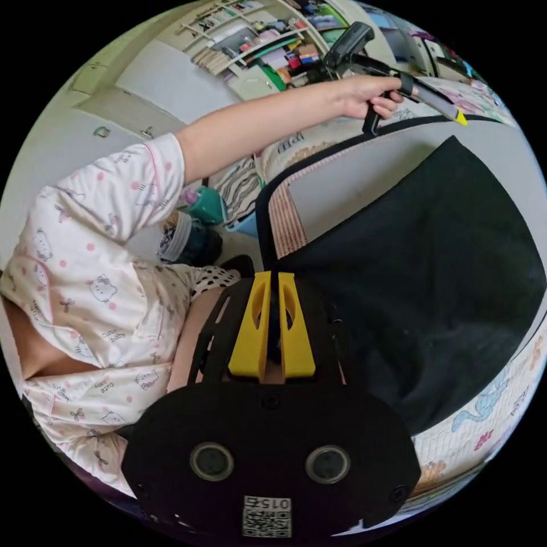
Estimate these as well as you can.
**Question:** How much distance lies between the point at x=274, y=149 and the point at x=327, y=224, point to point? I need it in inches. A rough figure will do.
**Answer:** 23 in

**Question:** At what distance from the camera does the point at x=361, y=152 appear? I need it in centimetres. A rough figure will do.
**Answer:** 36 cm

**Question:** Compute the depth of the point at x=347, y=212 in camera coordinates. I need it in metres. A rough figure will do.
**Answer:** 0.38 m

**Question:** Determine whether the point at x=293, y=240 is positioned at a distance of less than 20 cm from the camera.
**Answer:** no

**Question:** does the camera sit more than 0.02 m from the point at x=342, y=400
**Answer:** yes

